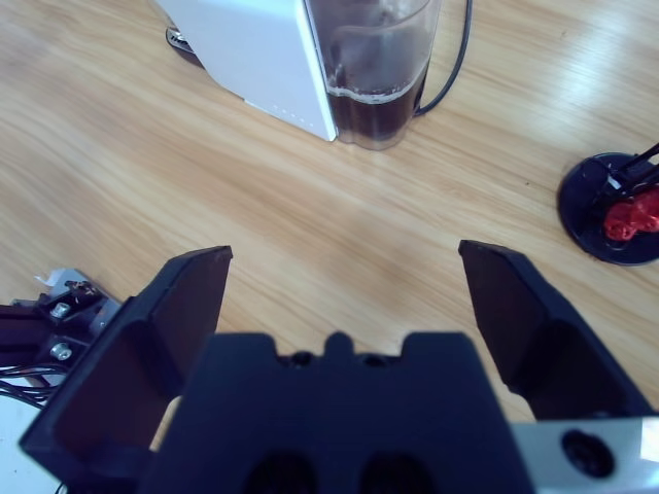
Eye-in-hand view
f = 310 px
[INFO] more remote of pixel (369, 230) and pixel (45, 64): pixel (45, 64)
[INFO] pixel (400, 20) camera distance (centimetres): 19
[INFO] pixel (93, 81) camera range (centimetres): 41
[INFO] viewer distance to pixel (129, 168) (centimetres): 37
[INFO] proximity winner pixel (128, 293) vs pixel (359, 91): pixel (359, 91)
